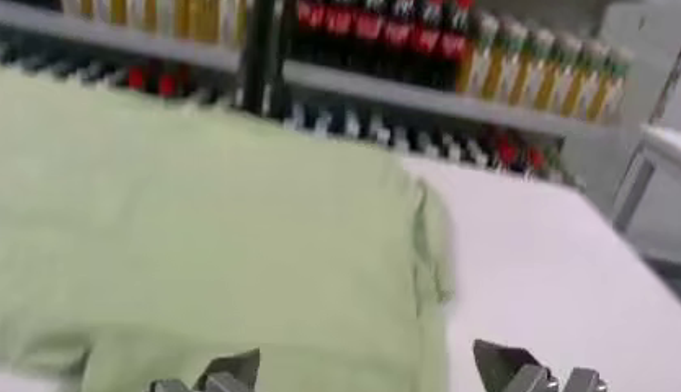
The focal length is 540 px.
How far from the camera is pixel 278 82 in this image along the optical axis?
1.327m

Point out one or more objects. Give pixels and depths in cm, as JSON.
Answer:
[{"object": "shirt", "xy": [124, 213], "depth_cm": 41.5}]

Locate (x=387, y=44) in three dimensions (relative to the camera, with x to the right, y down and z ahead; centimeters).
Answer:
(11.8, -37.0, 135.0)

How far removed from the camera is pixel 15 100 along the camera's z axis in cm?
56.7

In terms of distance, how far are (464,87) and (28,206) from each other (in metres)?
1.158

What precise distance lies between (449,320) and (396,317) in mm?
42

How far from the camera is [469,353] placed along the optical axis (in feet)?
1.118

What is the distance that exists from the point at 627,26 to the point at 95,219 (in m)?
1.563

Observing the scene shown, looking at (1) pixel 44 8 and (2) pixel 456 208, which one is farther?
(1) pixel 44 8

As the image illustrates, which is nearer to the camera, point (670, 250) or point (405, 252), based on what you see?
point (405, 252)

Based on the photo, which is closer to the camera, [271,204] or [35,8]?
[271,204]

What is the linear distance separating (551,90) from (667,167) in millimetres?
360

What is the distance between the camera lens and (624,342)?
384 mm

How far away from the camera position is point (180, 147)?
54.3cm

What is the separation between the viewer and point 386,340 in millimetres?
334

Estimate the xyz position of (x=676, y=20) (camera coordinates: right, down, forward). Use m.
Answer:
(0.790, -0.411, 1.258)

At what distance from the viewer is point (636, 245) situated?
2.227 metres

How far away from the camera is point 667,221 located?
217.4cm
